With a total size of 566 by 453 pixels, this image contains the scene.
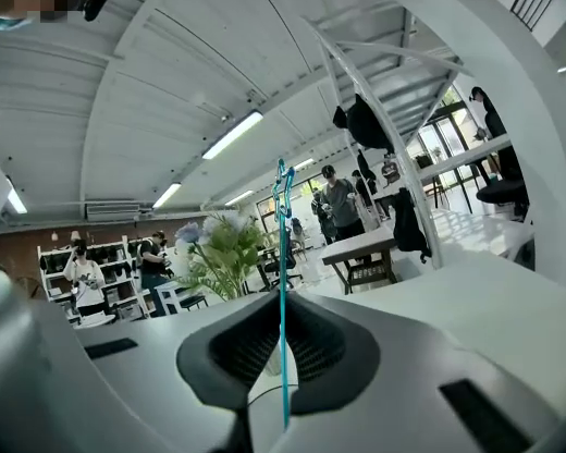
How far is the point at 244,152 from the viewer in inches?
146.01

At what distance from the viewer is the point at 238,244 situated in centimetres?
28.0

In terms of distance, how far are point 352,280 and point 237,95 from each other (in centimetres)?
285.5

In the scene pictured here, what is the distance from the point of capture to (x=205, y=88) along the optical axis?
5.257 feet

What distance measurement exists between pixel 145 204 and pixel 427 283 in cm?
581.7

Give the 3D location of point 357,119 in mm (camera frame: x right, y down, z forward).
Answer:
(296, -413, 532)

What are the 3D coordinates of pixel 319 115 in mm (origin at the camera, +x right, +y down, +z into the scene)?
(839, -2473, 3177)

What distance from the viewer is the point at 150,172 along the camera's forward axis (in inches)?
113.58

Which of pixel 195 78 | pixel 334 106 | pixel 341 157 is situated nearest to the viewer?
pixel 195 78

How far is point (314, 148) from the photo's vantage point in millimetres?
4487

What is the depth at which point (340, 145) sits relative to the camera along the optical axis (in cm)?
468.8

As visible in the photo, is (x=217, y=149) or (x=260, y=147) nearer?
(x=217, y=149)

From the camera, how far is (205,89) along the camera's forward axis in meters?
1.62

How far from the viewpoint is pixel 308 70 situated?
182.2cm

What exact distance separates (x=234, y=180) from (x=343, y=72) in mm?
4665

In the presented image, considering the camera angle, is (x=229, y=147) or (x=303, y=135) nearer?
(x=229, y=147)

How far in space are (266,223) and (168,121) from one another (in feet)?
12.30

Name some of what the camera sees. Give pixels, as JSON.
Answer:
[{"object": "stick", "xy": [282, 288]}]
